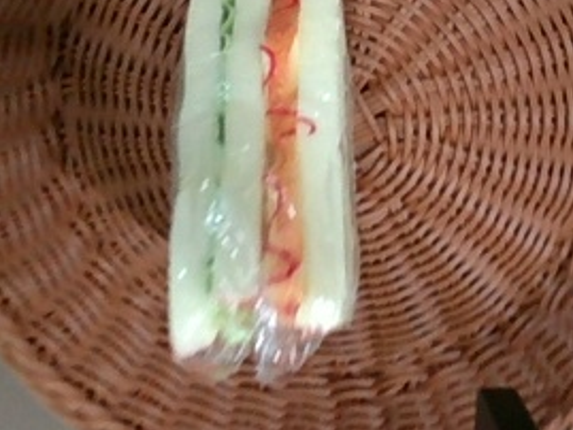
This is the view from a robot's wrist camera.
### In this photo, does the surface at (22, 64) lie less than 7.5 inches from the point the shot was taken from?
No

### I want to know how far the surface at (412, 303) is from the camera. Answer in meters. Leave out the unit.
0.340

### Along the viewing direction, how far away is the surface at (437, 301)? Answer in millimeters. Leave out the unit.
339

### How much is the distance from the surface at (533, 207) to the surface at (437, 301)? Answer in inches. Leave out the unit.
2.2

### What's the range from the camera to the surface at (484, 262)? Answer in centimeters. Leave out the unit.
33.0

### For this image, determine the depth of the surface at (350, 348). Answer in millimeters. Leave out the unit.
351

